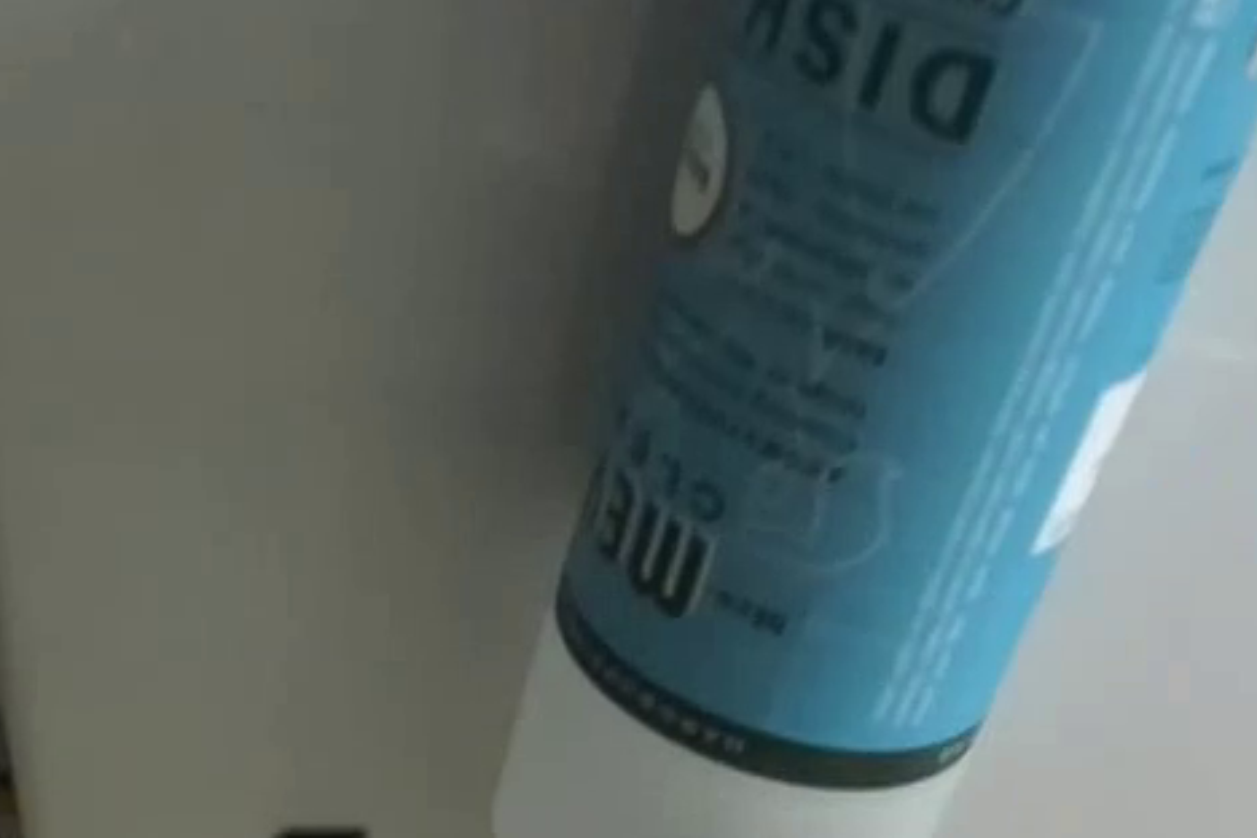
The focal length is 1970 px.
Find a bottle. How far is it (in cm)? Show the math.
Location: (906, 304)
Edge pixels: (673, 223), (1122, 430)
Apparent size = sqrt((1122 - 673)^2 + (430 - 223)^2) = 494 px
True size: about 5.8 cm
Distance from the camera = focal length * true size / apparent size = 1970 * 5.8 / 494 = 23.1 cm
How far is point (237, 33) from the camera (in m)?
0.256
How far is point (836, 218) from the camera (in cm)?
21.4
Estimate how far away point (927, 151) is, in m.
0.206
